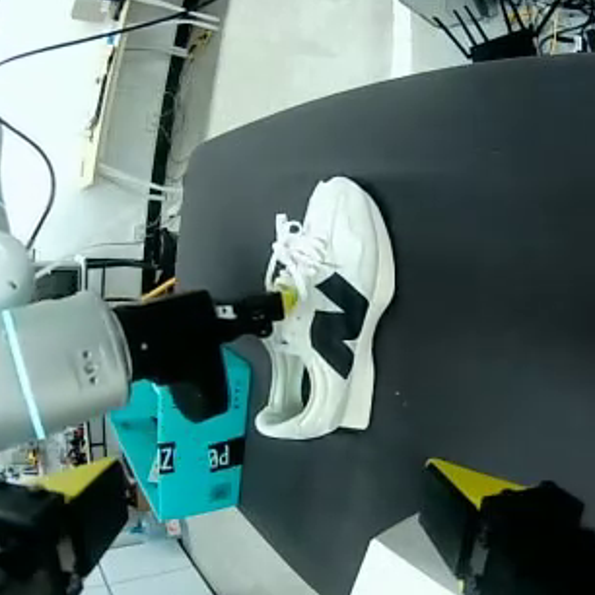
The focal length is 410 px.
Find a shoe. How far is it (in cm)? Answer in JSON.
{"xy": [329, 255], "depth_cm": 40.7}
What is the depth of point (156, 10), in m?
2.64
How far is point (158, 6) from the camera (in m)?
2.61
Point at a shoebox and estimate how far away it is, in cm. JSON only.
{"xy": [183, 463], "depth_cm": 63.4}
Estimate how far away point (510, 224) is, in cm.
30.2
